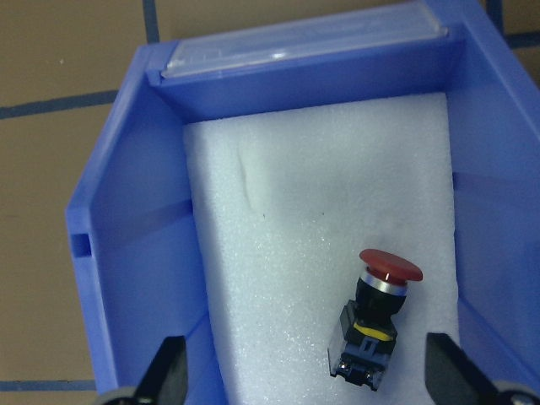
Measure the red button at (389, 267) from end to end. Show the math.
Actual size ≈ 3.8 cm
Endpoints: (359, 256), (420, 279)
Apparent size = √((420 - 359)² + (279 - 256)²) = 65 px
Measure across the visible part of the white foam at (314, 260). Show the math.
Actual size ≈ 17.2 cm
Endpoints: (206, 273), (453, 245)
Apparent size = √((453 - 206)² + (273 - 245)²) = 249 px
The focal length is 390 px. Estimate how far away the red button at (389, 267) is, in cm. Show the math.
Depth = focal length × actual size / apparent size = 390 × 3.8 / 65 = 22.8 cm
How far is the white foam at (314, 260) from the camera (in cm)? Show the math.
Depth = focal length × actual size / apparent size = 390 × 17.2 / 249 = 26.9 cm
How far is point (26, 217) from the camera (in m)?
0.333
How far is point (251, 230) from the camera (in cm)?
27.9
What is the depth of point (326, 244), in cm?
27.4
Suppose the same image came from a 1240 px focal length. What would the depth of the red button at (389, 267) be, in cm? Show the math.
Depth = focal length × actual size / apparent size = 1240 × 3.8 / 65 = 72.5 cm
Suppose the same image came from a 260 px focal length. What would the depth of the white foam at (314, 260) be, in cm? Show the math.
Depth = focal length × actual size / apparent size = 260 × 17.2 / 249 = 18.0 cm
